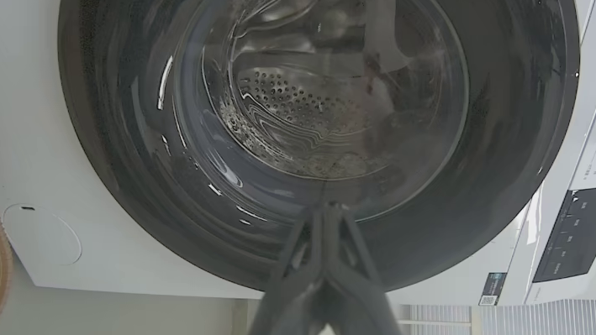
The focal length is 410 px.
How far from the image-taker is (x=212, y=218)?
1.666 ft

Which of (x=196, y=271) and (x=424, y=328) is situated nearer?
(x=196, y=271)

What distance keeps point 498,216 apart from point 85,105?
17.86 inches

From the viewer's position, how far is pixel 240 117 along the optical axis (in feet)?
1.697

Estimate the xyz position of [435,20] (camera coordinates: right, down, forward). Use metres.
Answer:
(0.132, -0.142, 0.397)

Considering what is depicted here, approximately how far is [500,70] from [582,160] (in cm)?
17.0

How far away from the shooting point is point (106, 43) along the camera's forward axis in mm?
414

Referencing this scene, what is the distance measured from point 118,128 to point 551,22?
1.414 feet

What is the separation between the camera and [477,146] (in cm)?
42.6

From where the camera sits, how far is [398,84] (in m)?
0.451

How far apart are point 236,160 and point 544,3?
37.1 centimetres

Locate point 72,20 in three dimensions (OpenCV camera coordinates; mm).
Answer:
(-206, -135, 401)

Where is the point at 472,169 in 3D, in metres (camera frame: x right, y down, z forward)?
(0.187, 0.002, 0.437)

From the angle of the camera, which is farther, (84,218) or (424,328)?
(424,328)

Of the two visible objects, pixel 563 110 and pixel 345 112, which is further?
pixel 345 112

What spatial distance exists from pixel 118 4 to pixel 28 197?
317 millimetres

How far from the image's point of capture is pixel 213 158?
1.690 ft

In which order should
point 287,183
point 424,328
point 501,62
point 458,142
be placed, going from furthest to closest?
point 424,328, point 287,183, point 458,142, point 501,62

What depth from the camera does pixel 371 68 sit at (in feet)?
1.484

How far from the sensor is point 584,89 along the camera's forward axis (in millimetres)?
403

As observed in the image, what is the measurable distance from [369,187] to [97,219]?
14.22 inches

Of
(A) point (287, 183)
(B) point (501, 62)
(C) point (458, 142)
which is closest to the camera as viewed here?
(B) point (501, 62)

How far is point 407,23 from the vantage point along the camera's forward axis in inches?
16.22
